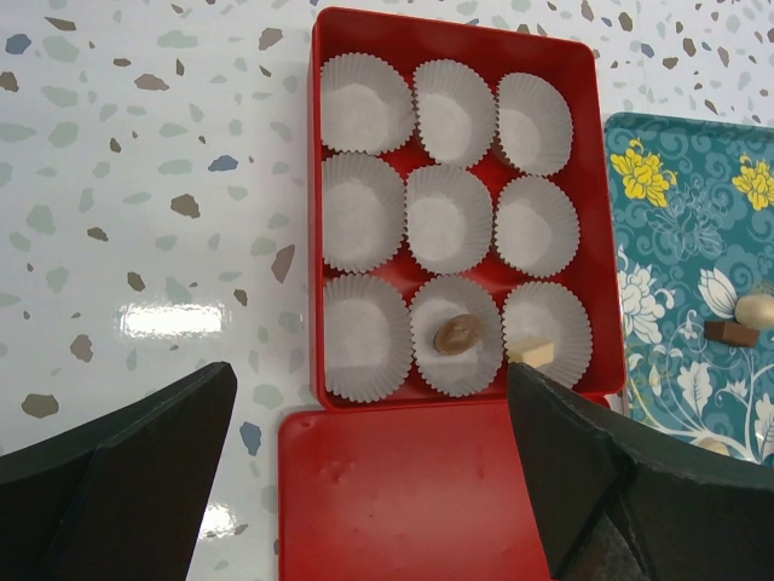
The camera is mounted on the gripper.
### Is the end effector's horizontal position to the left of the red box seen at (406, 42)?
yes

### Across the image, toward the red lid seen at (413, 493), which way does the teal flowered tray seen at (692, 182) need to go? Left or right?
left

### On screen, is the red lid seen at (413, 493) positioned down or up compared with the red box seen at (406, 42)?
down

